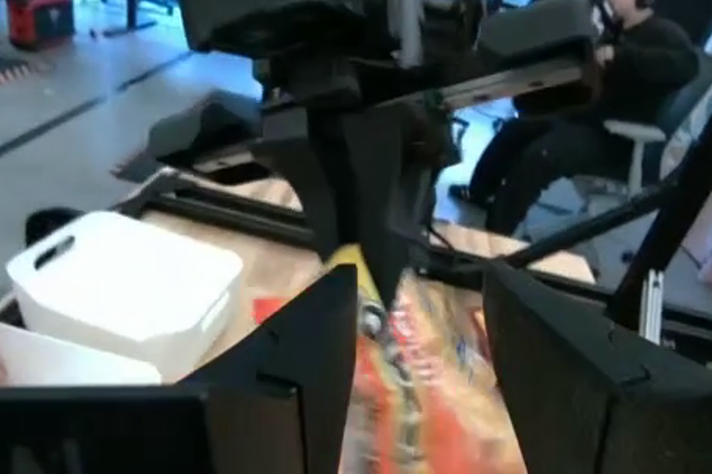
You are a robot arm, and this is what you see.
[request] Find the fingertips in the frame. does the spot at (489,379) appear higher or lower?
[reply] lower
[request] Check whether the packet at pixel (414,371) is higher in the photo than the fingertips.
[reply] no
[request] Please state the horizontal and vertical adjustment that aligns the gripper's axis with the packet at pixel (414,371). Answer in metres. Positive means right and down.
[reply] 0.003, 0.057
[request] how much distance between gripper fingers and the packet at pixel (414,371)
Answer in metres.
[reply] 0.071
